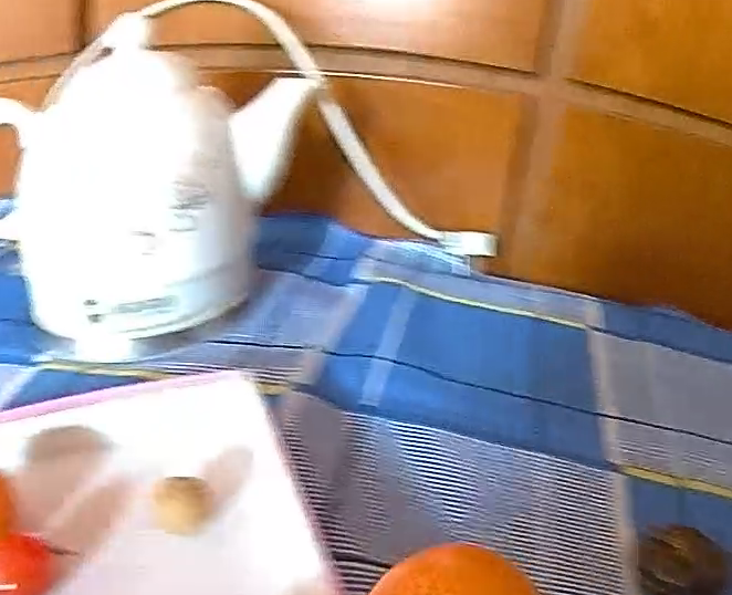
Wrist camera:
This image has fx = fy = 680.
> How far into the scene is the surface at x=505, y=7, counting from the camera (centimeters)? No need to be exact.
I'd say 48 cm.
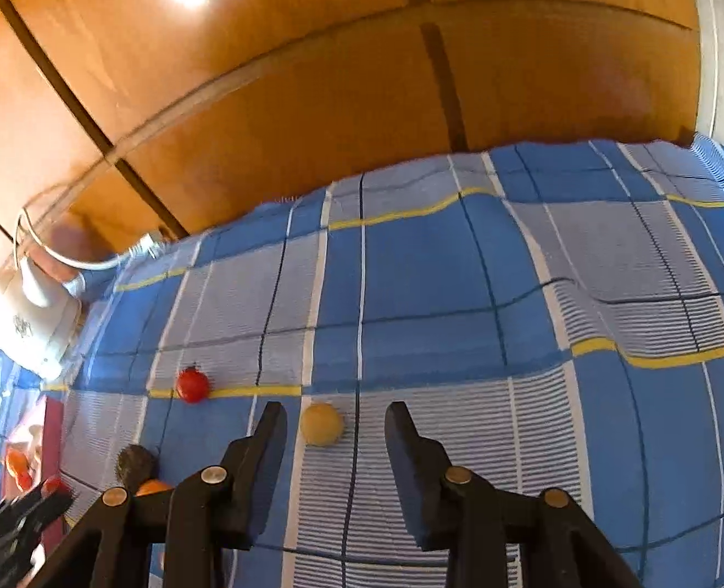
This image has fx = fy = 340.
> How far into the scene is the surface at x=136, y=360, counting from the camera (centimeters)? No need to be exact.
I'd say 30 cm.
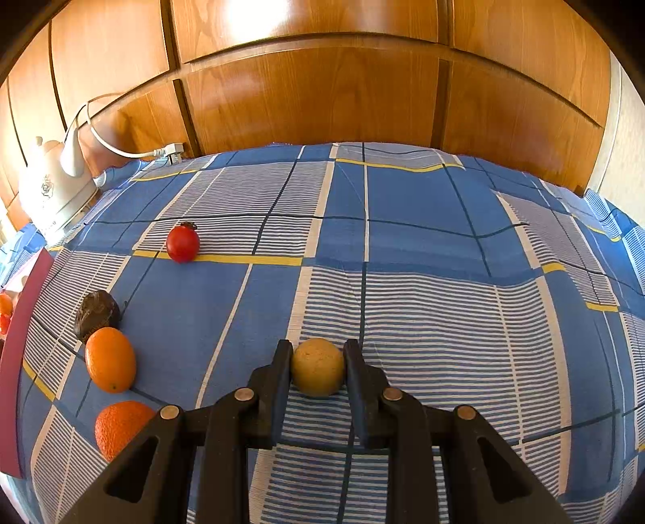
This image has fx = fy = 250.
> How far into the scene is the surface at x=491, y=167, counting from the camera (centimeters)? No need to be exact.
I'd say 26 cm.
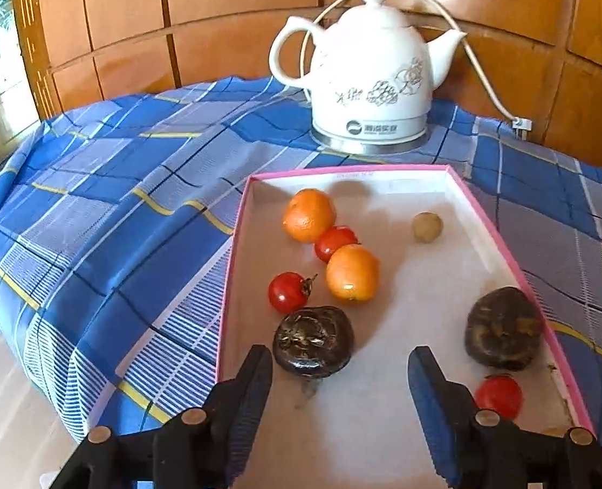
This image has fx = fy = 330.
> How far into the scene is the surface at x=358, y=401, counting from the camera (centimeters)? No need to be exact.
I'd say 17 cm.
